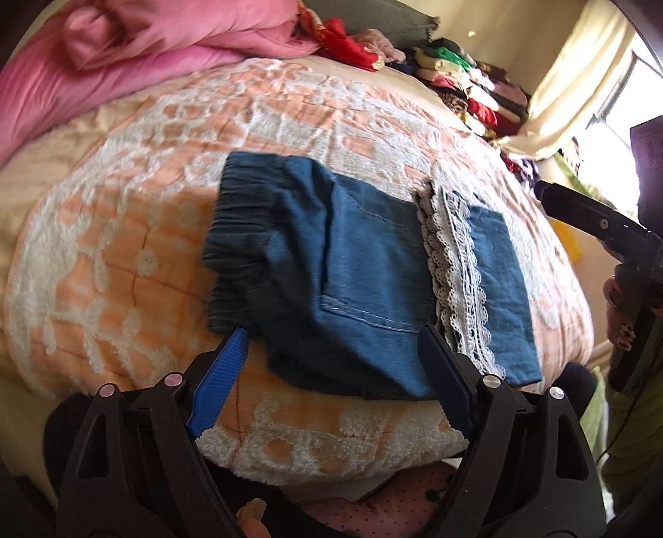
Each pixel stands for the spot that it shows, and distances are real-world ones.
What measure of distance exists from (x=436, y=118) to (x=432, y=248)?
63.9 cm

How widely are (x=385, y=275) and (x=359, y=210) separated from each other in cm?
5.7

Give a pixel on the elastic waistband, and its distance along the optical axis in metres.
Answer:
[236, 231], 0.124 metres

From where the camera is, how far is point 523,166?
4.128 feet

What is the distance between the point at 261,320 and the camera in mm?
125

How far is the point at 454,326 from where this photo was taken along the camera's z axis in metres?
0.17

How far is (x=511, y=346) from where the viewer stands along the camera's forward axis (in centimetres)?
20.8

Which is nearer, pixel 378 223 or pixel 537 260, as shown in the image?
pixel 378 223

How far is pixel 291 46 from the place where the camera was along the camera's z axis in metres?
0.58

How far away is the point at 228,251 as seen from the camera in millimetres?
119

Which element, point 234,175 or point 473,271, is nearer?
point 234,175

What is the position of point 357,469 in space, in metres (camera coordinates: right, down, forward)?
(0.021, 0.159, 0.150)

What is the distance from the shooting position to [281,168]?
0.14 m

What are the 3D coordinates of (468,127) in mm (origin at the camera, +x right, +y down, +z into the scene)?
(985, -980, 1445)

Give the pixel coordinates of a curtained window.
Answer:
(580,70)

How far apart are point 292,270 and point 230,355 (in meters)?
0.05

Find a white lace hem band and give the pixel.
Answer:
(456, 281)

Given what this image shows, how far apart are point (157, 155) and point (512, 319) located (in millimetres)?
413

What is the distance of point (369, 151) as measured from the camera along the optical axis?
0.32 metres

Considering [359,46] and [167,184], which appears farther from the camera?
[359,46]
